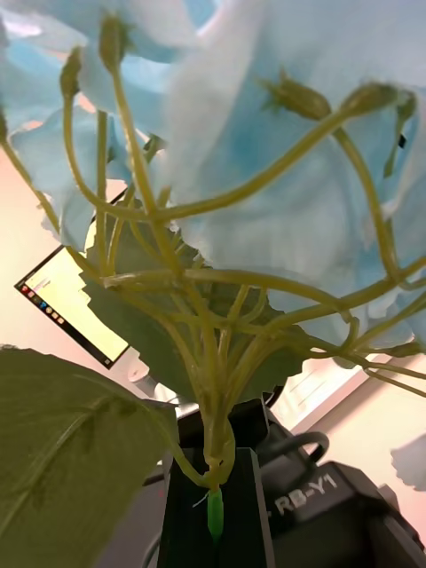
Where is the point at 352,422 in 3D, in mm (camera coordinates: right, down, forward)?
(215, 204, 516)

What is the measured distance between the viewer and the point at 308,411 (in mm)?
541

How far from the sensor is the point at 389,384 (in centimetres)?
51.4

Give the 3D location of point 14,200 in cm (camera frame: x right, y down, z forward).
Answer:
(-98.1, -43.1, 175.1)

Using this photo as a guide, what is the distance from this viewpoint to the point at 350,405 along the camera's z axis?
0.541 m

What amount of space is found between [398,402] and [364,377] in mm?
59

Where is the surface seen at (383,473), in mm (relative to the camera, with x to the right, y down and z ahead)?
(216, 232, 424)

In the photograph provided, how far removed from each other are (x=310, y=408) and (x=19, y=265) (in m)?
1.697

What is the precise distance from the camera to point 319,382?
62.2 cm

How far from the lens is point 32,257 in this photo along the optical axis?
1.794m

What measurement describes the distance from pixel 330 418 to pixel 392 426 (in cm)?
10.7

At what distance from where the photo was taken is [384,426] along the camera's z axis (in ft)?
1.542

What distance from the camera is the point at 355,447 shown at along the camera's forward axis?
0.481 m

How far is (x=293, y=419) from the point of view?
1.960 ft

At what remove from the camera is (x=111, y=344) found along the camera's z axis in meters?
1.895
